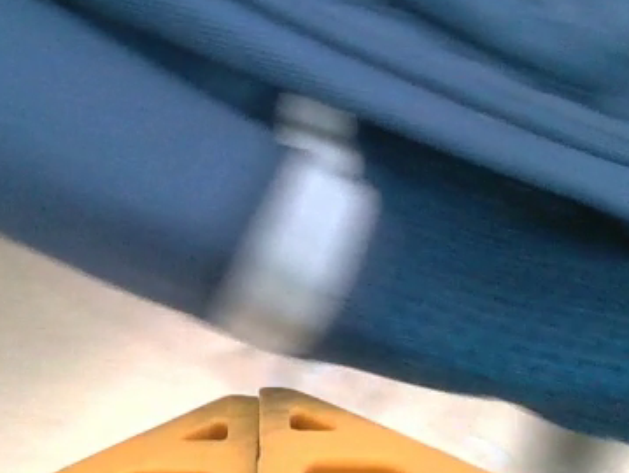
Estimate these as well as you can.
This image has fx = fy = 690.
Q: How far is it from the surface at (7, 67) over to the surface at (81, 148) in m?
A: 0.013 m
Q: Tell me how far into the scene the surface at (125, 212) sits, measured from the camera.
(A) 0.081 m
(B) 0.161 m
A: A
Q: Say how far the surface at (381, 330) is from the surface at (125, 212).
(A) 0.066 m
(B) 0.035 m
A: B
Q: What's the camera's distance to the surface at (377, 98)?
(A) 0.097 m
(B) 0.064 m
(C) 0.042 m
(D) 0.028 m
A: A
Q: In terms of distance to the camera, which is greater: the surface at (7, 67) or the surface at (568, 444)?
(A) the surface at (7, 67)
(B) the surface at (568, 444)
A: B
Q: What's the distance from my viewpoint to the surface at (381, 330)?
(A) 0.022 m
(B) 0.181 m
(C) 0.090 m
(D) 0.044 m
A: C
